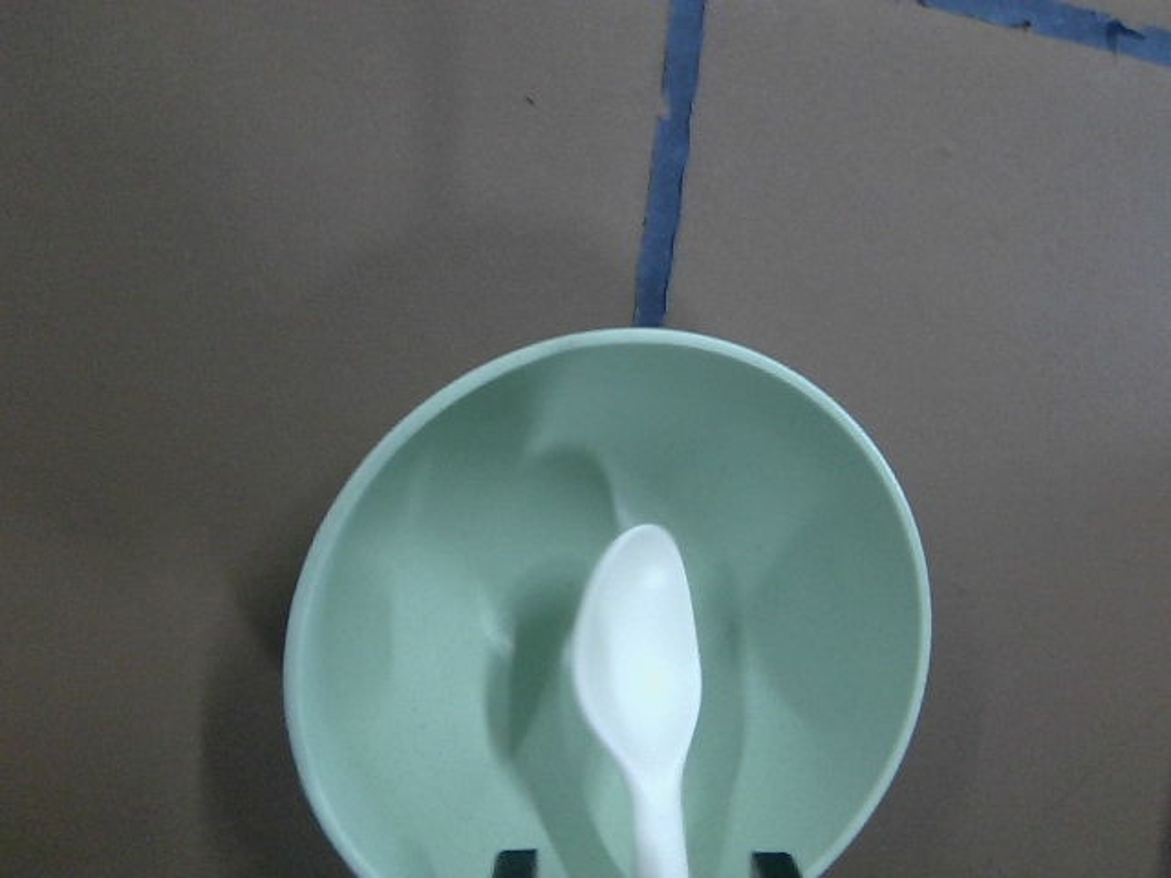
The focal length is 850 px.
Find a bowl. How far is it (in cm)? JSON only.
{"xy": [421, 531], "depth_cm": 19.4}
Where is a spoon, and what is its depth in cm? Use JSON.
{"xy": [641, 657], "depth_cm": 18.6}
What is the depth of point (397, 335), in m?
0.209
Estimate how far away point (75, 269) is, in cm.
19.3
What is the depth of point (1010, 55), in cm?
23.5
